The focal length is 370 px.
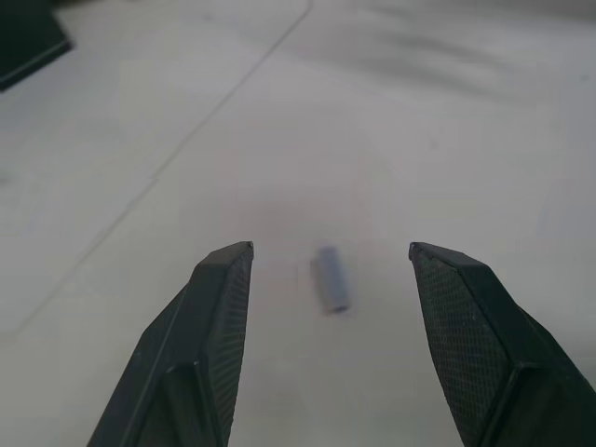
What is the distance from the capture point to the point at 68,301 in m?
0.186

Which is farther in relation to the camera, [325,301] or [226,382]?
[325,301]

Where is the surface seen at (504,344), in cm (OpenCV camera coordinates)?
(3.4, 2.0, 6.0)

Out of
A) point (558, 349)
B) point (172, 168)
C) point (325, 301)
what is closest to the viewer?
point (558, 349)

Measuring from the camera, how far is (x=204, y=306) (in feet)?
0.221

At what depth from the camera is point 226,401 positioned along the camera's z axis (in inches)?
2.78

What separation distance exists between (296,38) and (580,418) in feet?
0.972

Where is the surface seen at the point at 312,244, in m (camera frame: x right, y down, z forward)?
(0.007, 0.010, 0.182)

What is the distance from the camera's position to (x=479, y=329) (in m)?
0.066

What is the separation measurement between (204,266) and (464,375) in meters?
0.056

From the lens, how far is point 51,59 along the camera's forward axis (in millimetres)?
298

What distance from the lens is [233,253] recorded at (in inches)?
3.33

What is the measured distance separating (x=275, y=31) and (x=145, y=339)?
0.291 metres

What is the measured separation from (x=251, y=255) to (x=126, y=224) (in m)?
0.139

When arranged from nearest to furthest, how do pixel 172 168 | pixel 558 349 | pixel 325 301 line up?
1. pixel 558 349
2. pixel 325 301
3. pixel 172 168

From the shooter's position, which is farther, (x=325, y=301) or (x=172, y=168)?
(x=172, y=168)

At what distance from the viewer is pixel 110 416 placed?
0.054 meters

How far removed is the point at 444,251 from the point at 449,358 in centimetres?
2.5

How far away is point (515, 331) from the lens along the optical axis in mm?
62

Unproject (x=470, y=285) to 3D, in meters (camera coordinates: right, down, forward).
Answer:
(0.033, 0.012, 0.071)

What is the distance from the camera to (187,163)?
22.9 cm

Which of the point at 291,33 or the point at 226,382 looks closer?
the point at 226,382
